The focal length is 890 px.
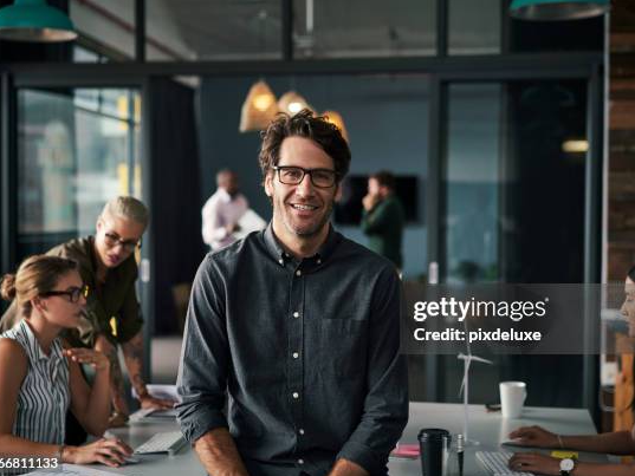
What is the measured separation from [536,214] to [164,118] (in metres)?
5.19

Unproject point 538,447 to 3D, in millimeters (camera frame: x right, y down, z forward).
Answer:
(674, 638, 2708)

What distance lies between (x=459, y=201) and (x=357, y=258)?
10.7ft

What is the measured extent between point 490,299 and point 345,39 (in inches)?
81.0

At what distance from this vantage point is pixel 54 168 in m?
5.93

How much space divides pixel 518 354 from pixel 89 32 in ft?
10.8

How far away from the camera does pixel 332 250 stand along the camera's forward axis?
216 centimetres

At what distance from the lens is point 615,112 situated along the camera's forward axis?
476cm

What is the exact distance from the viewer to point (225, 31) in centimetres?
583

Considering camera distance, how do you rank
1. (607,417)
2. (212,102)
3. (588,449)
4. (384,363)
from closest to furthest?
(384,363) → (588,449) → (607,417) → (212,102)

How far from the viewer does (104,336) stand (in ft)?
10.4

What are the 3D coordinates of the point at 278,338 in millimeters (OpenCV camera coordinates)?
(-93, 239, 2121)

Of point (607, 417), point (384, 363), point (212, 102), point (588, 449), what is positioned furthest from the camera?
point (212, 102)

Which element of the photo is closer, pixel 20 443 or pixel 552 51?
pixel 20 443

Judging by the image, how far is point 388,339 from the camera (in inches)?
83.2

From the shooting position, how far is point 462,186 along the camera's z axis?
5.27 meters

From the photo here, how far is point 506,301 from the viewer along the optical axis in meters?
5.23

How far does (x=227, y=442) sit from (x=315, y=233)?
53cm

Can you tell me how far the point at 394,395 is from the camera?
208cm

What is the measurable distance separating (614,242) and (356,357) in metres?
3.12

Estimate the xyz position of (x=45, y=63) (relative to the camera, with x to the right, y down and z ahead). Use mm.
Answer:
(-1694, -1090, 5597)

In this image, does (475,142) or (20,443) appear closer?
(20,443)

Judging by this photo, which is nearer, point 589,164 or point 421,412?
point 421,412
